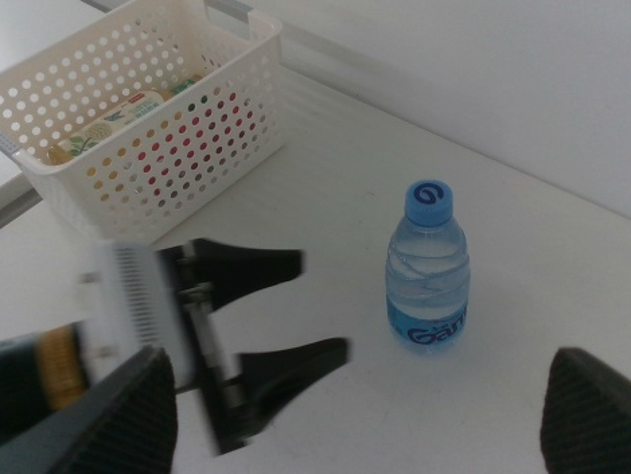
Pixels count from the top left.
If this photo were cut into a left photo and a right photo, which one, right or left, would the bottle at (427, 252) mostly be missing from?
Left.
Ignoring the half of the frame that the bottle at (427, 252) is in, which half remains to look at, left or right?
Left.
